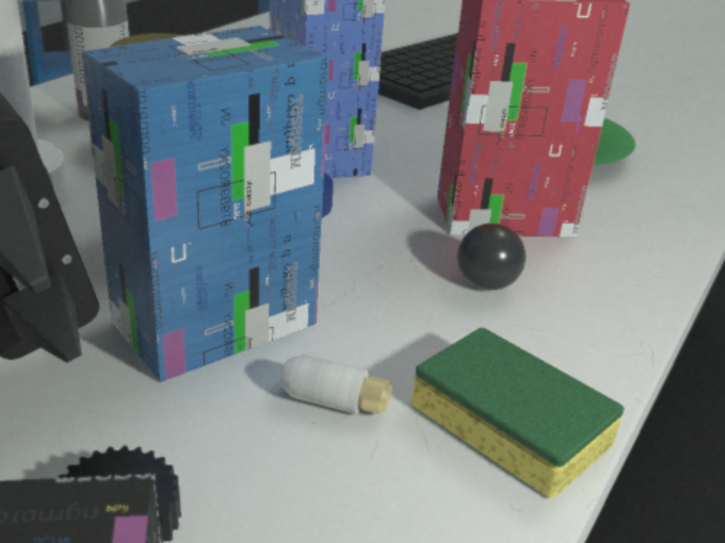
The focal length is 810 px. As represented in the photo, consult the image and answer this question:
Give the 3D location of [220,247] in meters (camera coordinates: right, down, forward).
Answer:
(-0.073, -0.012, 0.409)

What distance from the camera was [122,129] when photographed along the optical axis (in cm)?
36.8

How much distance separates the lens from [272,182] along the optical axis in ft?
1.347

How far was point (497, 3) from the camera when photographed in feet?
1.646

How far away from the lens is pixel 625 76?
0.930 meters

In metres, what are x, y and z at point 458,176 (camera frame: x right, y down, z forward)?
(0.065, -0.065, 0.562)

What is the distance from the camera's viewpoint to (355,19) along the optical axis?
59.1cm

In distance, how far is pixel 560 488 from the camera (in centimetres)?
37.8

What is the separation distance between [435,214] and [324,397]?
24.2 cm

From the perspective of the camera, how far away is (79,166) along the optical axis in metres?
0.645

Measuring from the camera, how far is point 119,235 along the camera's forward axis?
1.354ft
